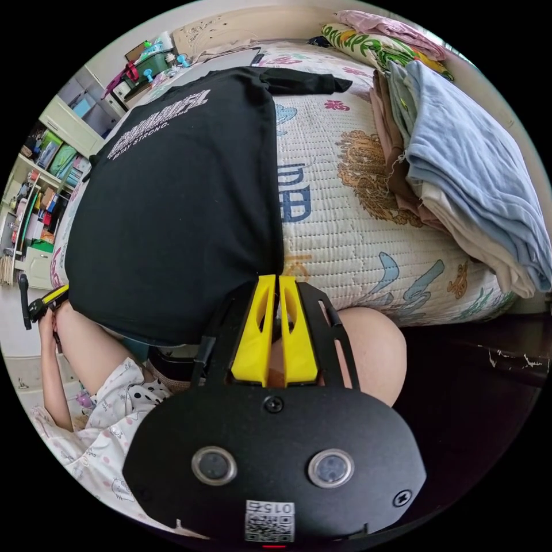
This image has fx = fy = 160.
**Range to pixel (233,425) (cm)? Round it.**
Roughly 4 centimeters from the viewpoint.

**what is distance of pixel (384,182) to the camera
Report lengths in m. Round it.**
Estimated at 0.16 meters.

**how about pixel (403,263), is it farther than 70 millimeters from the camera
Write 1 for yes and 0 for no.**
1

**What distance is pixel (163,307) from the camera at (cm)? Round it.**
About 16 centimeters from the camera.

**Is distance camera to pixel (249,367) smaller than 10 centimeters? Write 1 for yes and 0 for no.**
1

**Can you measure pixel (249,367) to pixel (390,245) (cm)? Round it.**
I'd say 19 centimeters.

